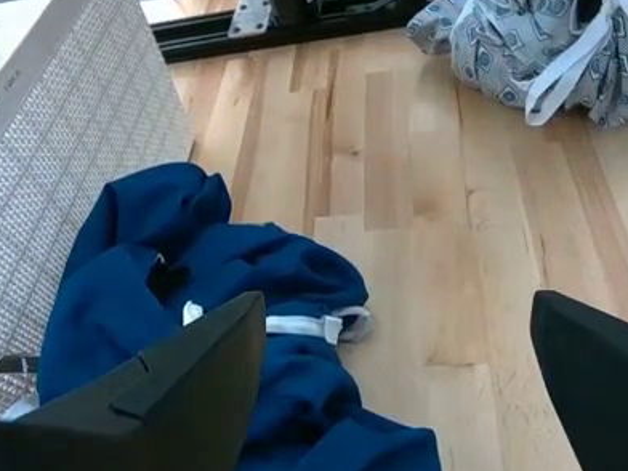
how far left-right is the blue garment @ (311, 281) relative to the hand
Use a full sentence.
To line the gripper up with the blue garment @ (311, 281), it needs to move 39 millimetres left.
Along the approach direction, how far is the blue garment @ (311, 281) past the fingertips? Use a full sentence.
Projected onto the approach axis, the distance from the fingertips to the blue garment @ (311, 281) comes to 215 millimetres.
